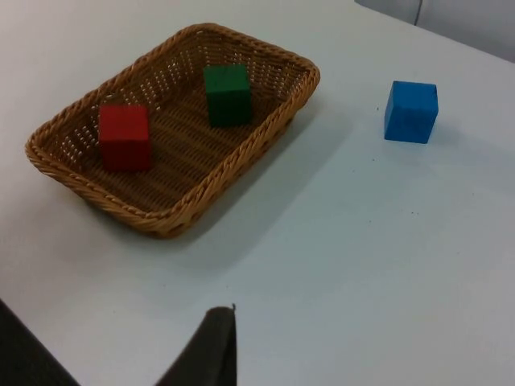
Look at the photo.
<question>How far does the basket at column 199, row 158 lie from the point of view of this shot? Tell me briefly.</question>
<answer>The camera is separated from the basket at column 199, row 158 by 54.7cm.</answer>
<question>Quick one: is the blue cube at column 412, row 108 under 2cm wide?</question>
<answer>Nope.</answer>
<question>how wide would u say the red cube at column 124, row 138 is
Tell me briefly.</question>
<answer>The red cube at column 124, row 138 is roughly 4.8cm across.</answer>
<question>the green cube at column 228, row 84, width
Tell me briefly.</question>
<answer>The real width of the green cube at column 228, row 84 is roughly 4.7cm.</answer>
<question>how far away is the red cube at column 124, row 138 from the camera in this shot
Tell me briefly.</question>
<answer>The camera sees the red cube at column 124, row 138 at a depth of 49.2cm.</answer>
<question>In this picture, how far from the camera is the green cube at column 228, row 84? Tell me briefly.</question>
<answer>The green cube at column 228, row 84 is at a depth of 54.8cm.</answer>
